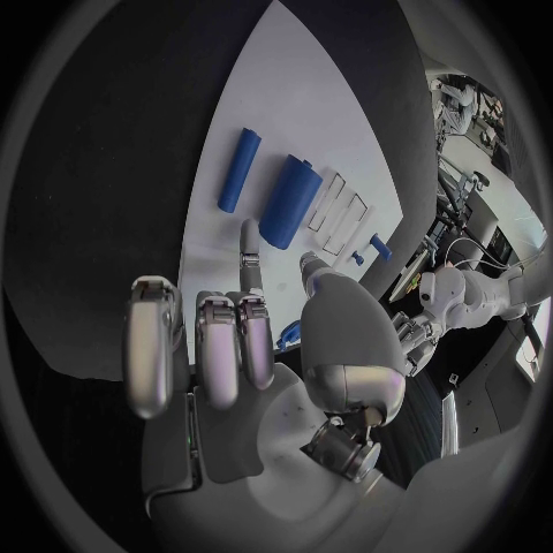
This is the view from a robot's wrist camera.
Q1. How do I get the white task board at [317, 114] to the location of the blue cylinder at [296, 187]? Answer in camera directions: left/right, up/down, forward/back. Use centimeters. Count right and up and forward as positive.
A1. -2.0, -5.8, 0.5

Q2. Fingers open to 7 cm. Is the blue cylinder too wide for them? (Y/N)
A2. N.

